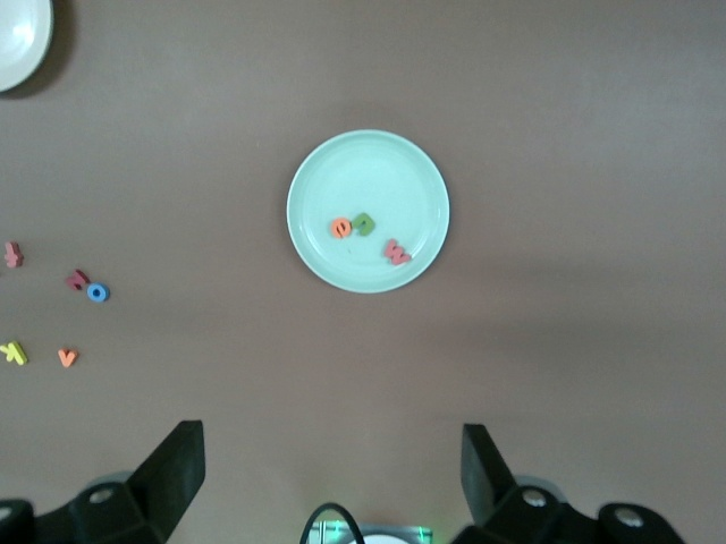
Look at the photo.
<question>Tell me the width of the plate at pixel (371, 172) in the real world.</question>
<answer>Around 0.197m</answer>
